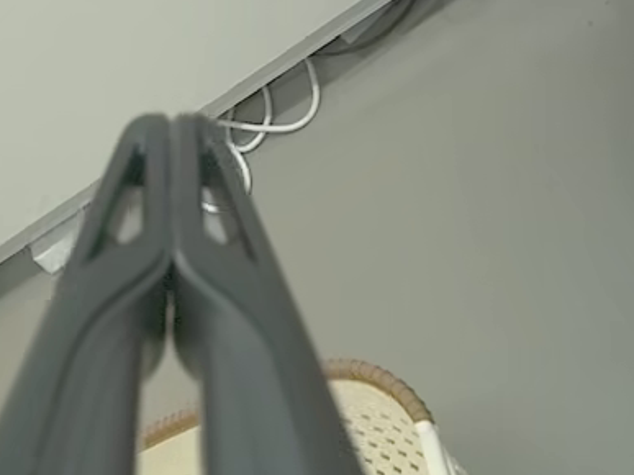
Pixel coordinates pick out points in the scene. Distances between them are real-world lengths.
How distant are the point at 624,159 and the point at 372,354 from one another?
9.75 inches

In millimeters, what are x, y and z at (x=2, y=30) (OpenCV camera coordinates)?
(-309, -200, 736)

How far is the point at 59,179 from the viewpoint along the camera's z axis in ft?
2.923

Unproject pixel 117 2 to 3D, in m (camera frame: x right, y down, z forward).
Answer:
(-0.194, -0.227, 0.744)

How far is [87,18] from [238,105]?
9.88 inches

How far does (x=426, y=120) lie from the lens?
2.587 ft

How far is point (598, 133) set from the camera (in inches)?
26.87

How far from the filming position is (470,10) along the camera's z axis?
832 millimetres

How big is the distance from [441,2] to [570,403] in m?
0.453

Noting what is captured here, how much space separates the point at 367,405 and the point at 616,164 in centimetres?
29.4

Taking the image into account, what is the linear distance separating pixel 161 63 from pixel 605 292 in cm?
46.0

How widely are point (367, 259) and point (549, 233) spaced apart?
0.157m

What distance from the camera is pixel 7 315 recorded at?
100.2 cm

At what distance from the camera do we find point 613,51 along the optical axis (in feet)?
2.346

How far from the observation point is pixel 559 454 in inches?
22.72

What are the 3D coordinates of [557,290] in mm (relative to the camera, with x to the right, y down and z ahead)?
(171, 36, 635)

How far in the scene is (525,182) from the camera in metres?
0.697

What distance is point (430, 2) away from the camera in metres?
0.874
